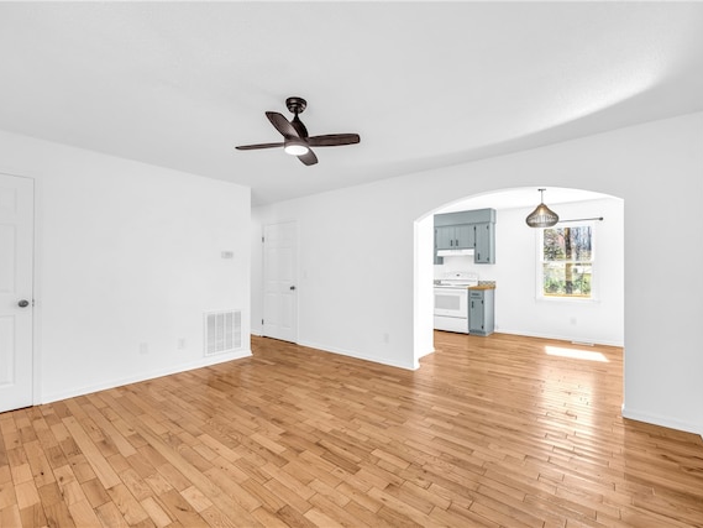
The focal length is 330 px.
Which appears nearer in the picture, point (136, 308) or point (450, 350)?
point (136, 308)

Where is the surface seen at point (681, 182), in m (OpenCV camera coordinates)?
(2.71, -0.67, 2.83)

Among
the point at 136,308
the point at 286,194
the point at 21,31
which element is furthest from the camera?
the point at 286,194

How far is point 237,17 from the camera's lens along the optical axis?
1.62 meters

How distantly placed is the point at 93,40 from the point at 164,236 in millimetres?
2629

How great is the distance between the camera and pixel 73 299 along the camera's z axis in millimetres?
3317

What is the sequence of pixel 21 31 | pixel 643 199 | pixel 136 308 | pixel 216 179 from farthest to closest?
pixel 216 179 > pixel 136 308 > pixel 643 199 > pixel 21 31

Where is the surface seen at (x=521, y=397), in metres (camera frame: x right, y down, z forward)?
(1.74, 1.37, 3.46)

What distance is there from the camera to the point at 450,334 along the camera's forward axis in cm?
665

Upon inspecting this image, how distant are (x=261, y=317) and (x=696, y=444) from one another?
226 inches

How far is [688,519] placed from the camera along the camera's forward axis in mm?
1819

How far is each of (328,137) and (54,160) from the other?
291 centimetres

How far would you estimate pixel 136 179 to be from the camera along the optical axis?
150 inches

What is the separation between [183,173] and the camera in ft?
13.9

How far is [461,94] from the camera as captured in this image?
2413 millimetres

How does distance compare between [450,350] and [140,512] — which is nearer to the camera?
[140,512]

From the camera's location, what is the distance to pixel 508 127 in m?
2.97

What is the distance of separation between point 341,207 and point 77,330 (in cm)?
359

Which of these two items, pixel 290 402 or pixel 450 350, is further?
pixel 450 350

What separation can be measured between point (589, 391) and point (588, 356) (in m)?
1.67

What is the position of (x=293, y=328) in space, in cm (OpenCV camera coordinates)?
(-103, 113, 577)

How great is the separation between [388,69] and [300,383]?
10.5 feet

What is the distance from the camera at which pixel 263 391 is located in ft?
11.6
